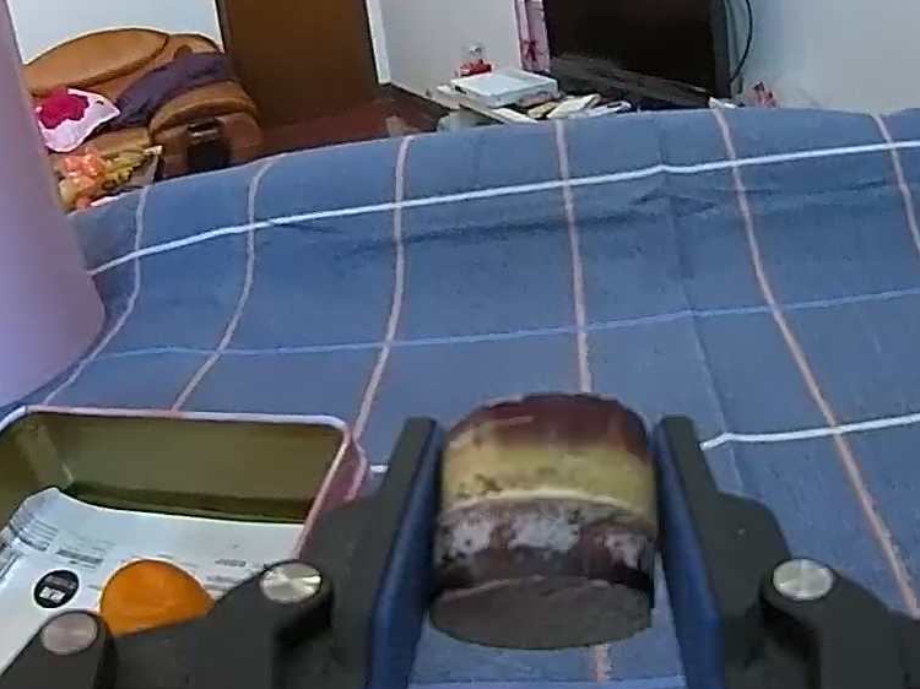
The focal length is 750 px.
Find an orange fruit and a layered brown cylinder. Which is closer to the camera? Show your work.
Orange fruit: pixel (155, 596), depth ≈ 17.1 cm
Layered brown cylinder: pixel (547, 535), depth ≈ 9.0 cm
Compare the depths: 9.0 < 17.1
Closer to the camera: layered brown cylinder
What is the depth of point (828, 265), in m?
0.352
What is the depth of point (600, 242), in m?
0.373
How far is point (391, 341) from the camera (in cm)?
34.2
